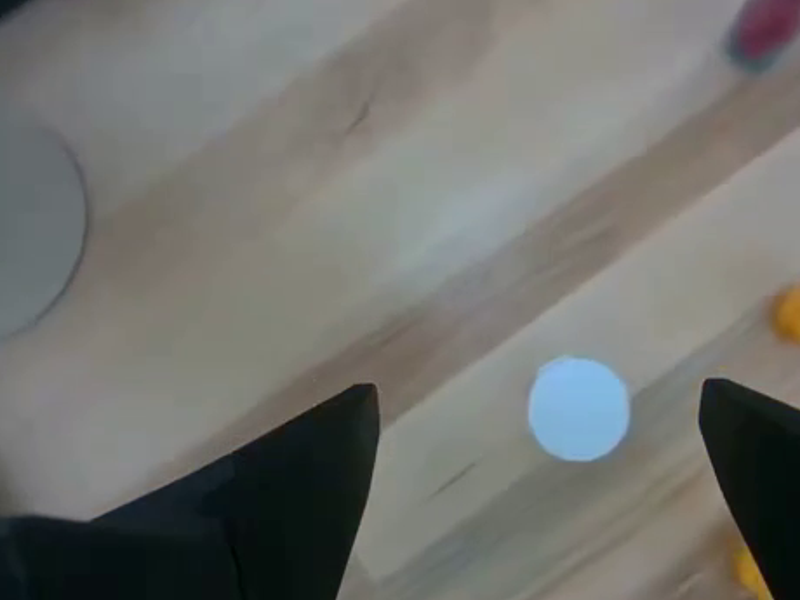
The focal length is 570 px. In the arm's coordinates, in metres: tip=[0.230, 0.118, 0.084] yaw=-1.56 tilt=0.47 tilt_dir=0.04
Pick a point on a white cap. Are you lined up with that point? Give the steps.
White cap: at (578, 414)
Where the gripper would land: (525, 397)
Error right in the picture ≈ 0.015 m
Error up in the picture ≈ -0.005 m
Picture right, in the arm's axes = (cos(yaw), sin(yaw)) = (cos(-1.56), sin(-1.56)) = (0.011, -1.000)
Picture up, in the arm's axes = (-sin(yaw), cos(yaw)) = (1.000, 0.011)
Move = error right × picture right + error up × picture up = 0.015 × (0.011, -1.000) + (-0.005) × (1.000, 0.011) = (-0.005, -0.015) m
Goal = tip + move = (0.230, 0.118) + (-0.005, -0.015) = (0.225, 0.103) m
Length of the move = √((-0.005)² + (-0.015)²) = 0.016 m
Lined up (within 0.02 m)? 0.016 < 0.02, so yes
